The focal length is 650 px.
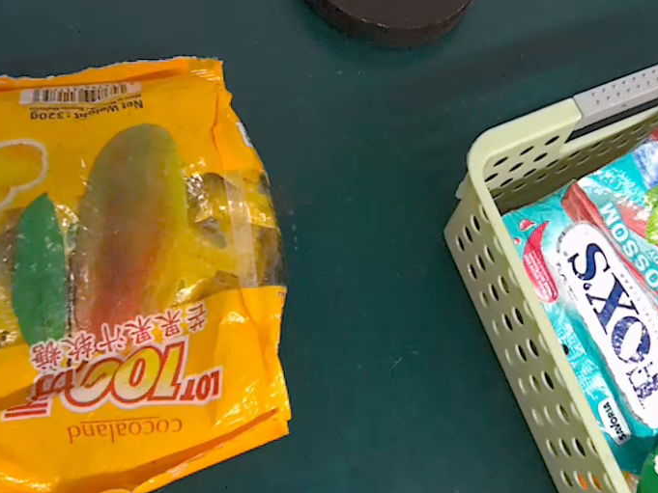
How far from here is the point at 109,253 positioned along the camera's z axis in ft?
0.917

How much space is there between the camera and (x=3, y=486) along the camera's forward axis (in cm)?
26.3

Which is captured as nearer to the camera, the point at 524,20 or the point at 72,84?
the point at 72,84

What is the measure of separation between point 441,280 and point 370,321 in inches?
1.70

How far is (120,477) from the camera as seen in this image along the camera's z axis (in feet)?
0.863

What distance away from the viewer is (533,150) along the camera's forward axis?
29.0cm

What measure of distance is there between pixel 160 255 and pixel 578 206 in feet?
0.609

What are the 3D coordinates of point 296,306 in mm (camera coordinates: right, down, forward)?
(-13, 27, 329)

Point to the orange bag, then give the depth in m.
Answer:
(83, 297), 0.280 m

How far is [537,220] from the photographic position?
0.939ft

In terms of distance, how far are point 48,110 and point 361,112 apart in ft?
0.502

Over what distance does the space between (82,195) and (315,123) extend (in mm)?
128

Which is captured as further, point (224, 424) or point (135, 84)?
point (135, 84)

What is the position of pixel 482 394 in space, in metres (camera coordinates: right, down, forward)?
(0.080, 0.070, 0.323)

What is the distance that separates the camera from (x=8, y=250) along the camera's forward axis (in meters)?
0.272

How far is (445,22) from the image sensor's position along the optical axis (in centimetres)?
36.3

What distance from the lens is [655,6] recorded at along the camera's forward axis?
1.327 ft

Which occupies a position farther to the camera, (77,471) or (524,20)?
(524,20)
